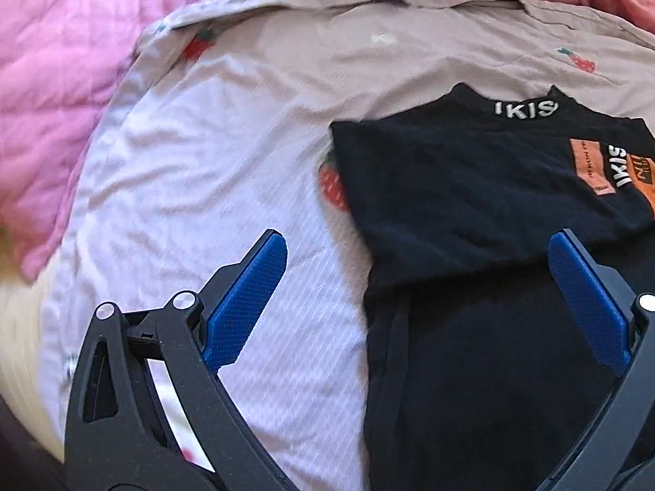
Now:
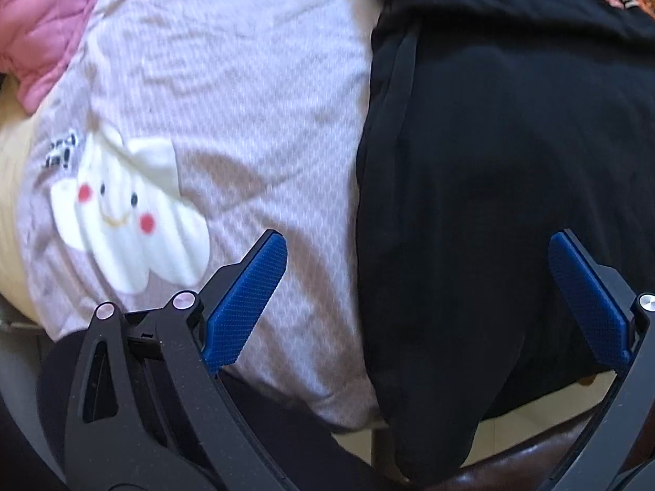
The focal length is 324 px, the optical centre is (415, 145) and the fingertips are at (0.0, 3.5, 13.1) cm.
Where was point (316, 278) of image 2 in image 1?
out of view
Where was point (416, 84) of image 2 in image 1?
[411, 364]
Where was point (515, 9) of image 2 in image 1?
[505, 253]
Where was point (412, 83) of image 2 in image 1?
[407, 366]
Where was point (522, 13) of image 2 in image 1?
[513, 257]
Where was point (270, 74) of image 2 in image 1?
[271, 341]
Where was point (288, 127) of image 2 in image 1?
[298, 399]
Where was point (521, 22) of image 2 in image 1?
[511, 267]
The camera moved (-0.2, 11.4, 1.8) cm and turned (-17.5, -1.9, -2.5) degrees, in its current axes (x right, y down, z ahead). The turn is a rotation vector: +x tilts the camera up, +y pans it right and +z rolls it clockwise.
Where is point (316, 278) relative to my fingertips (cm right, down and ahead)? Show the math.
In image 1: out of view, so can't triangulate
Depth by eye ≈ 14.1 cm
Right of the camera ≈ -4.7 cm
Down from the camera ≈ 6.4 cm
Offset = (right, down, depth) - fingertips = (-4.7, 6.4, 14.1) - (0.0, 3.5, 13.1) = (-4.7, 2.9, 1.0) cm
If I closed now, would that point be between the fingertips? no
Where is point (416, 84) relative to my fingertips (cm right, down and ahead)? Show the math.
In image 1: (411, 364)
Lens distortion: too large to triangulate
Depth by eye ≈ 18.1 cm
Right of the camera = (x - centre x) · depth / focal length = (416 - 415) · 18.1 / 324 = 0.1 cm
Down from the camera = (y - centre y) · depth / focal length = (84 - 145) · 18.1 / 324 = -3.4 cm
Offset = (right, down, depth) - fingertips = (0.1, -3.4, 18.1) - (0.0, 3.5, 13.1) = (0.1, -6.9, 5.0) cm
If I closed now, would that point be between the fingertips? no
